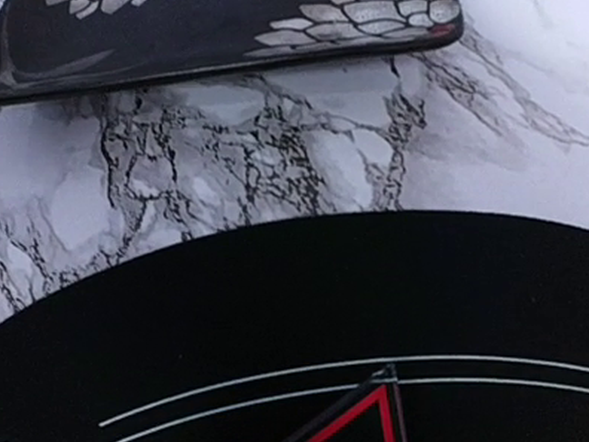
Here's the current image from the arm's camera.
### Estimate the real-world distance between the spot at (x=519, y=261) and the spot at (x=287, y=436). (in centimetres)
8.4

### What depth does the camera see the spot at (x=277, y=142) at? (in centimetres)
17.4

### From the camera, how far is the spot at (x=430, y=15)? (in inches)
6.6

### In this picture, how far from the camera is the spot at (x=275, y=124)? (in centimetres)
17.8

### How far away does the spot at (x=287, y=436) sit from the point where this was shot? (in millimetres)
124

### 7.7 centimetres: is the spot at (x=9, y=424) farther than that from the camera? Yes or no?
Yes

